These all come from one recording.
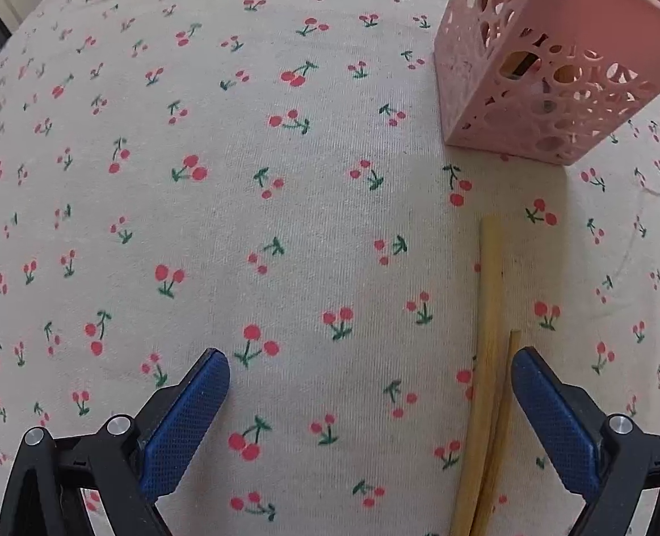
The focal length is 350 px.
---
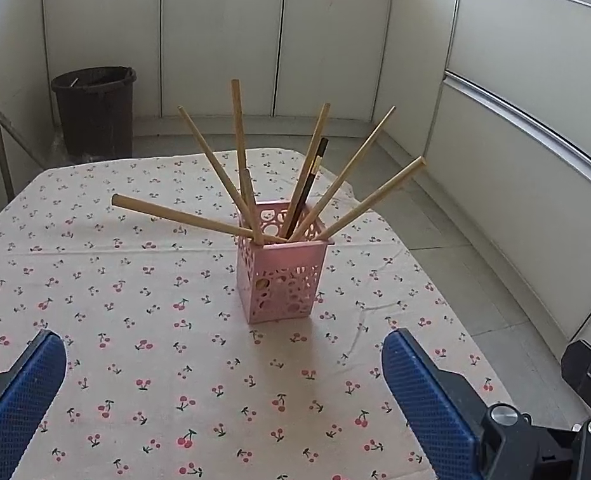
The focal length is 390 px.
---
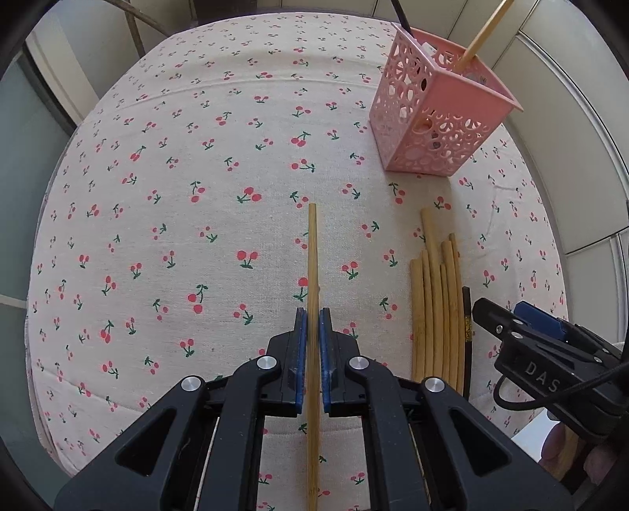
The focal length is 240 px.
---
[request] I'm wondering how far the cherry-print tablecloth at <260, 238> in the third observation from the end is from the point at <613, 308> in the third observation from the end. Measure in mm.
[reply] Around 163 millimetres, point to point.
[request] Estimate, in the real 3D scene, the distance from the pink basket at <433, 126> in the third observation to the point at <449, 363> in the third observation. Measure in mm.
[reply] The distance is about 163 millimetres.
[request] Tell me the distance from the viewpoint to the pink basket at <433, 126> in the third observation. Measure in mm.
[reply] It's 126 millimetres away.
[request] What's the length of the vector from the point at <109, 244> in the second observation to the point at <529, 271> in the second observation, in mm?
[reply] roughly 868 millimetres
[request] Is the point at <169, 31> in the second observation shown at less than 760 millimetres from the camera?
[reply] no
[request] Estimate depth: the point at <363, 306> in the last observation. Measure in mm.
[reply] 151 millimetres, roughly.
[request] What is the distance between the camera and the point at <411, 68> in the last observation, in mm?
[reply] Depth: 109 millimetres.
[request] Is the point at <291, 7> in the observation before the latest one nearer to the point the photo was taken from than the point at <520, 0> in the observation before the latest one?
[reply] no
